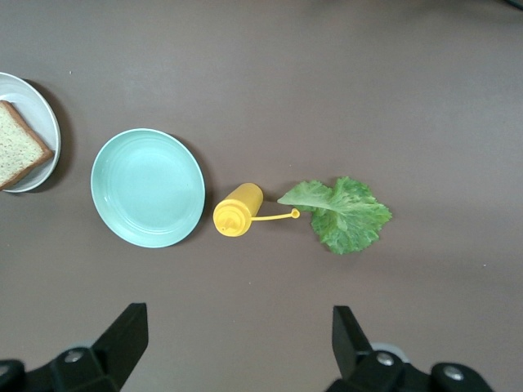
If the arm must stay on the far side of the yellow squeeze bottle at pixel <234, 212> from the lettuce leaf, which side of the yellow squeeze bottle at pixel <234, 212> should it be on, left or right? left
Scanning the picture left to right like English text, which would you reach first, the yellow squeeze bottle at pixel <234, 212> or the lettuce leaf? the yellow squeeze bottle
